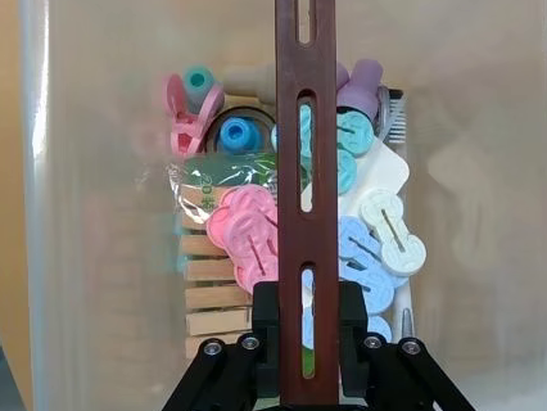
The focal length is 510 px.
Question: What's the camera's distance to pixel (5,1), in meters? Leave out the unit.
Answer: 0.369

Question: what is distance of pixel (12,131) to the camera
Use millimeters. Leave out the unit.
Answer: 375

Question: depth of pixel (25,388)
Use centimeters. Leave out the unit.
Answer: 38.7

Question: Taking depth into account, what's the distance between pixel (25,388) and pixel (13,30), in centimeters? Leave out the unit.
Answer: 27.2

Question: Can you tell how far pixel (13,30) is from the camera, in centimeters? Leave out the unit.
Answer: 37.1

